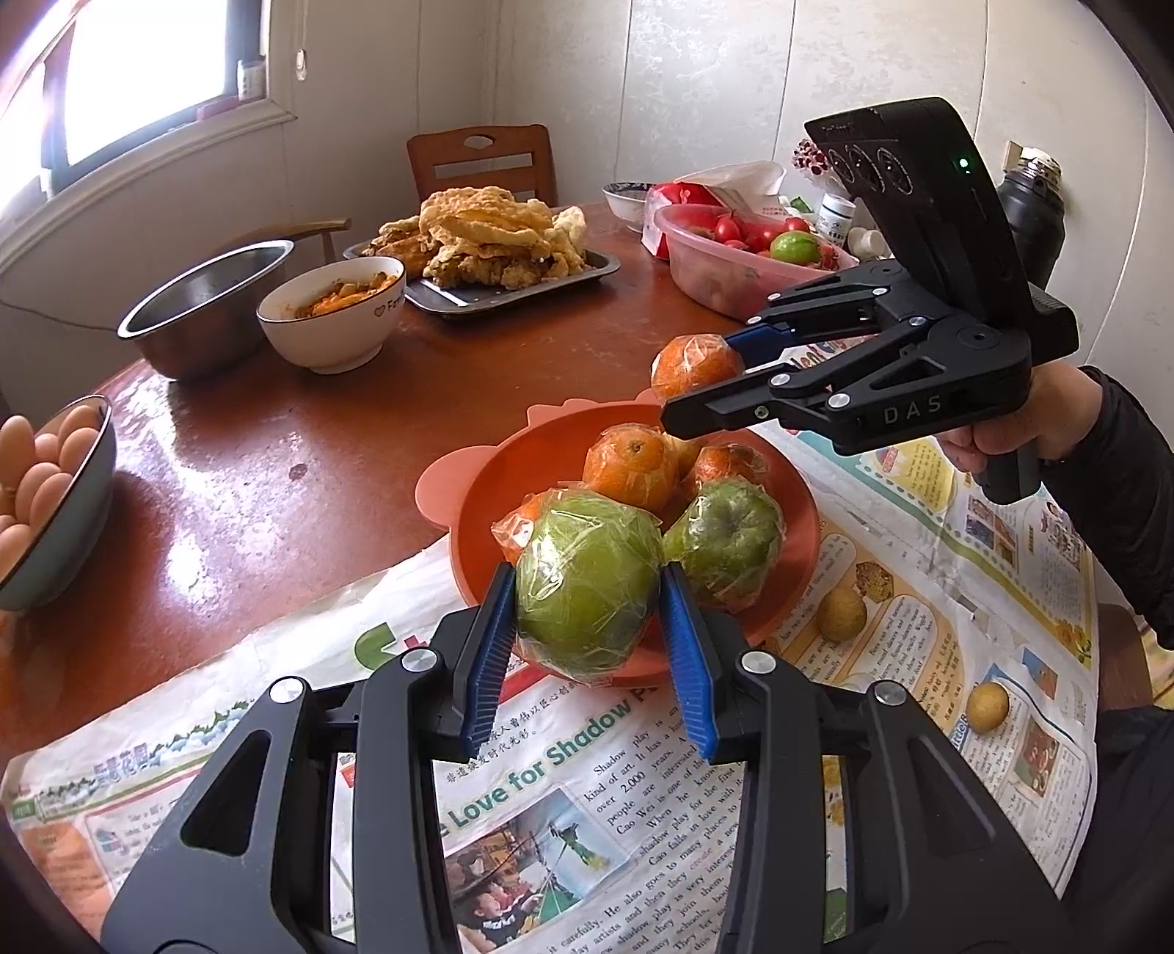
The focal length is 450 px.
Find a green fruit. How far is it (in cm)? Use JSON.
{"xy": [588, 568], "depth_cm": 10.2}
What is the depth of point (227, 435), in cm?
23.2
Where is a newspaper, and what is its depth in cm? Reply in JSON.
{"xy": [588, 806], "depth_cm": 11.6}
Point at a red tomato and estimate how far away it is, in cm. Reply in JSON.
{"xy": [727, 230], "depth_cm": 40.9}
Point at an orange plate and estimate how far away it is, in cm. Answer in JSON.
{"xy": [470, 488], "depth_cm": 17.8}
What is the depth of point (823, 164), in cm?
55.0
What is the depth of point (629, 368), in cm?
30.5
